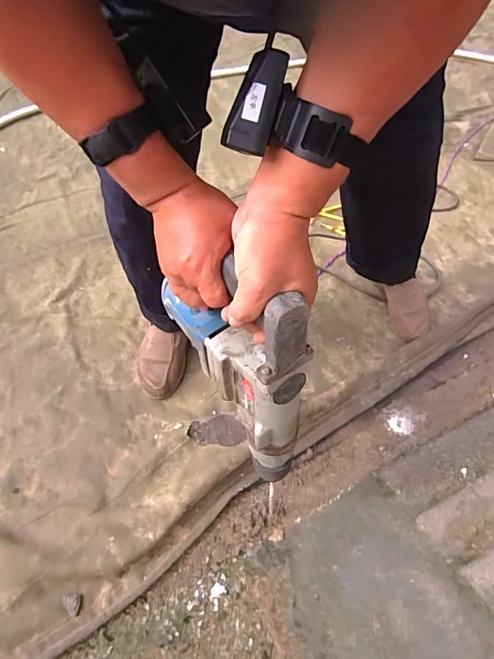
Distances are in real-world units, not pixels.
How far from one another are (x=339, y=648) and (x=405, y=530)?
0.672 feet

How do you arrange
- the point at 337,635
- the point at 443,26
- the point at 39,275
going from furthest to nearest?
1. the point at 39,275
2. the point at 337,635
3. the point at 443,26

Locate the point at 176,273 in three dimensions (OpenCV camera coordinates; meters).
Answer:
(-0.069, -0.054, 0.391)

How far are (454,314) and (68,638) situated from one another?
101.6cm

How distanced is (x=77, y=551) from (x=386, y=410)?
62.8 cm

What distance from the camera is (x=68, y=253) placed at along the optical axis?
1.07 m

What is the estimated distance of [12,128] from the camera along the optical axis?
4.263 ft

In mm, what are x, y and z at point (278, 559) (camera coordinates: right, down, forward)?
(52, 383, 671)

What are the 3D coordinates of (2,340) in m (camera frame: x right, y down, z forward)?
(-0.566, 0.025, 0.934)

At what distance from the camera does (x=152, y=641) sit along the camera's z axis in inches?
24.90

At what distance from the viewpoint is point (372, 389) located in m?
0.85

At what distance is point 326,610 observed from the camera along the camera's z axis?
604 millimetres

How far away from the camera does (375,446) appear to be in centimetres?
79.7

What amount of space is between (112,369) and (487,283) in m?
0.97

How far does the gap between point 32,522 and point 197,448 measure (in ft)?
1.01

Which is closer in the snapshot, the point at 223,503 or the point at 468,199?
the point at 223,503

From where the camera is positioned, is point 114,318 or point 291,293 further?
point 114,318

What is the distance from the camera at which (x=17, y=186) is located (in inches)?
45.76

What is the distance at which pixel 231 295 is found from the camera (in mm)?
395

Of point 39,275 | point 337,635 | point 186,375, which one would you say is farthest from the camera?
point 39,275

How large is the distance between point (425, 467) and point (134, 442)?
55.7 centimetres

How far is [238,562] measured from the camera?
0.69m

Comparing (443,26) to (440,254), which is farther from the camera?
(440,254)
